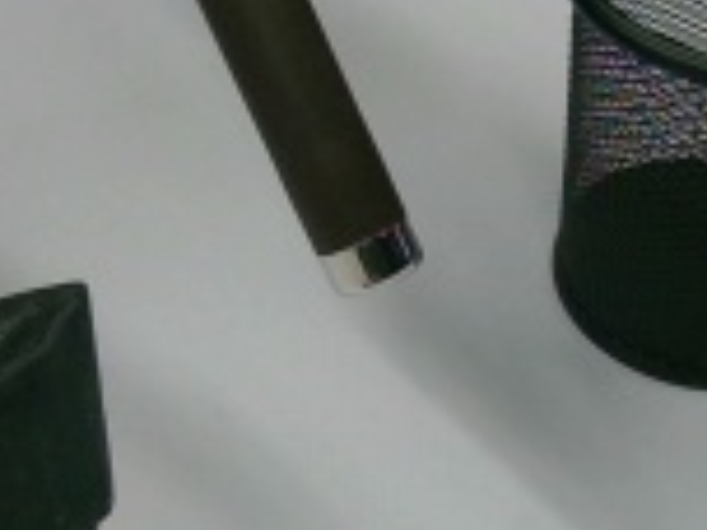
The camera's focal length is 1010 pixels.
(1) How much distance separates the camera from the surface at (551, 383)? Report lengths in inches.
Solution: 9.9
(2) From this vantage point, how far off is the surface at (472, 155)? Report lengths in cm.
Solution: 31.4
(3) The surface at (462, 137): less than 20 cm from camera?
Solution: No
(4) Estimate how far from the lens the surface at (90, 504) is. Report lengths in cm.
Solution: 8.5
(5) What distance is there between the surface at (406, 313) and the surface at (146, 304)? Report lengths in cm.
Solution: 7.0
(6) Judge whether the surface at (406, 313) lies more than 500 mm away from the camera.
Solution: No
